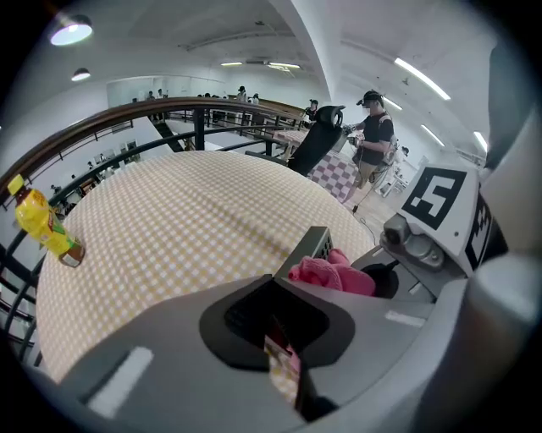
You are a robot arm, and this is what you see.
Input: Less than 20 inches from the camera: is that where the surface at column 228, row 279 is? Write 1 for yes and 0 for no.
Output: 1
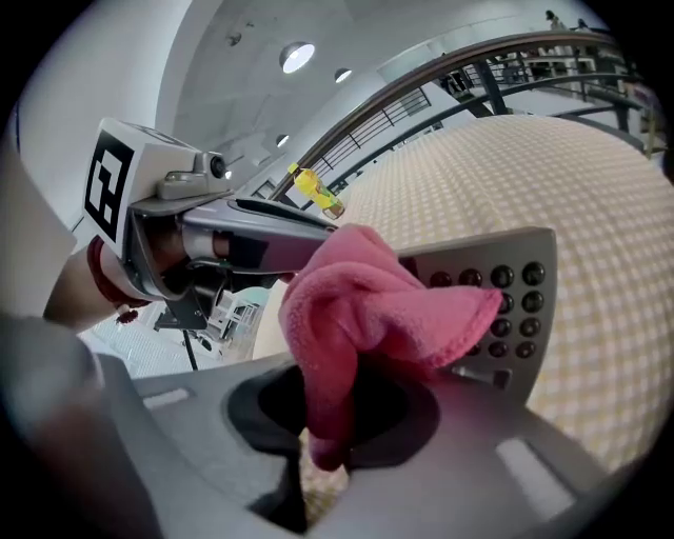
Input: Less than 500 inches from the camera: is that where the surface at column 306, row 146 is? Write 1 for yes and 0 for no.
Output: 1
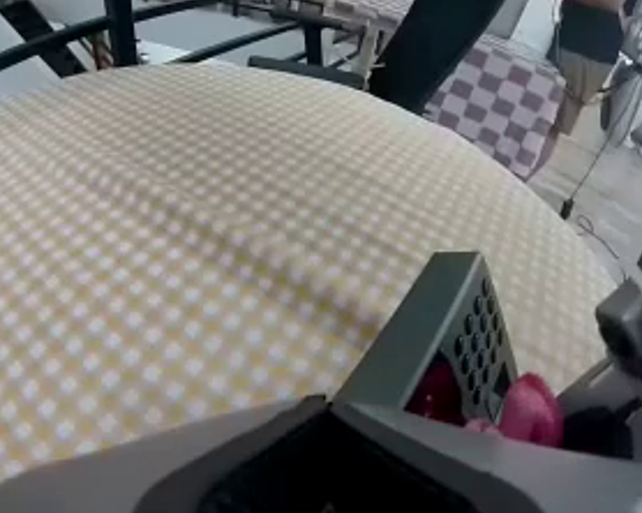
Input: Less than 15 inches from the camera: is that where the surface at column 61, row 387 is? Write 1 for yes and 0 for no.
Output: 1
